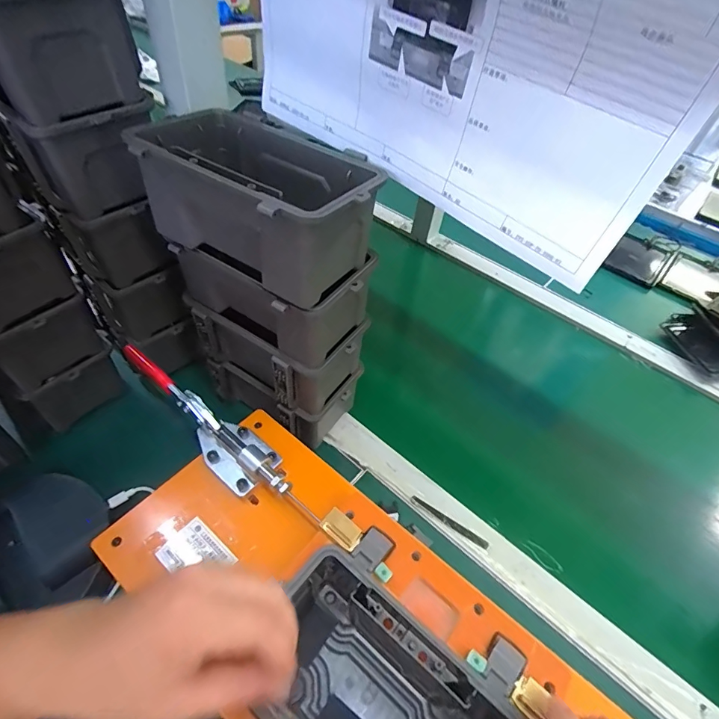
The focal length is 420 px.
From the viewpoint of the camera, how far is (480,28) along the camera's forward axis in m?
0.224

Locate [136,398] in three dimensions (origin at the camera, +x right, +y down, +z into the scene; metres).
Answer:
(-0.269, 0.047, 0.505)

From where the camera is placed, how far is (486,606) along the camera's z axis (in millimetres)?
313

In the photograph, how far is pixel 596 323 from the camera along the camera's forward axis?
678mm

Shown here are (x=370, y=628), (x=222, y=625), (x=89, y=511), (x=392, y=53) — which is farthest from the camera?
(x=89, y=511)

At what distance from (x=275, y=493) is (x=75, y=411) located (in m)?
0.277

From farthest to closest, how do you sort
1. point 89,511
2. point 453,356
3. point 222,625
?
1. point 453,356
2. point 89,511
3. point 222,625

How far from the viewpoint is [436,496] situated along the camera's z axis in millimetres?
472

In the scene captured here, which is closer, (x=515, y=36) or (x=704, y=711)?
(x=515, y=36)

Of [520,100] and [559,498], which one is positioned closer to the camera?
[520,100]

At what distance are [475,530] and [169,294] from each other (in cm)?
41.5

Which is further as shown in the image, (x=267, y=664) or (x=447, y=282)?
(x=447, y=282)

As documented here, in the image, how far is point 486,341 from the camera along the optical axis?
5.885ft

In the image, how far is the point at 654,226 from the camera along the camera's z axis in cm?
95.1

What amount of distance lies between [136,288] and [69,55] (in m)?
0.197

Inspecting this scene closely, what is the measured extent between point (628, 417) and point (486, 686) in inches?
50.91

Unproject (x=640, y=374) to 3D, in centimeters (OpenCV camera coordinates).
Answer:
(85.0, 4.4, 127.1)

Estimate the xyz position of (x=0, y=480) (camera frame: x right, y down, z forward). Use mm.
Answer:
(-350, 118, 409)

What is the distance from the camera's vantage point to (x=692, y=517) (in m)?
1.172

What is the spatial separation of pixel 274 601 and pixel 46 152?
359 mm

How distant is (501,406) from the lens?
58.16 inches

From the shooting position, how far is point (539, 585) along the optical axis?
1.377ft

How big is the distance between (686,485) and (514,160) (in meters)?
1.355
